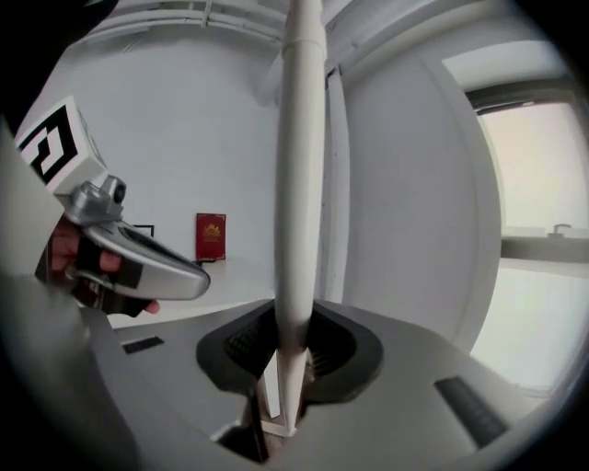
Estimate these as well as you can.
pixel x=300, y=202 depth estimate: 60 millimeters
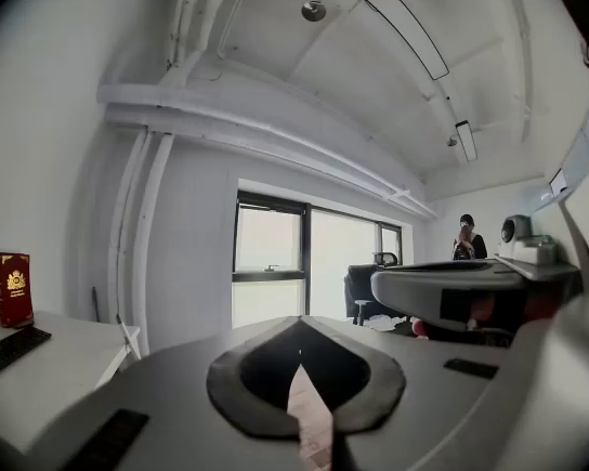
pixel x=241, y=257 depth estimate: 1644 millimeters
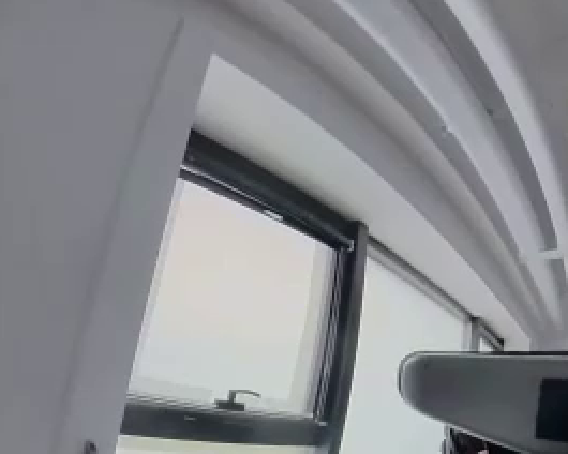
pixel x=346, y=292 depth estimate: 1316 millimeters
